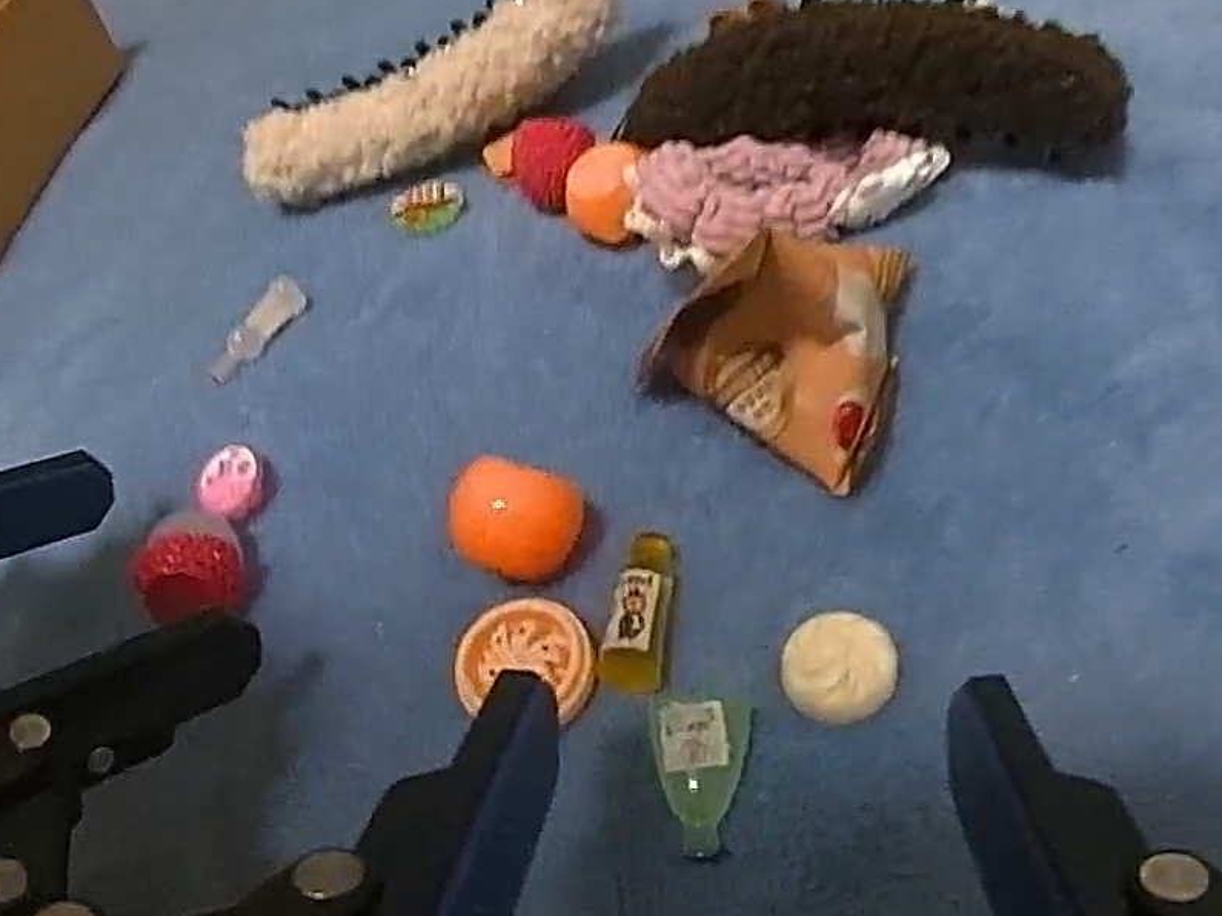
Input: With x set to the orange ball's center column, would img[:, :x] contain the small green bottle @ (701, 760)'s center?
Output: no
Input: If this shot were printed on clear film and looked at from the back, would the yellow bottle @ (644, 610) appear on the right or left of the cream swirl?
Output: right
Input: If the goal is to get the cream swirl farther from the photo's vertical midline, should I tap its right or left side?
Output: left
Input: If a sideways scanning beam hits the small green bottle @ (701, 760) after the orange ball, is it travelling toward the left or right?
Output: right
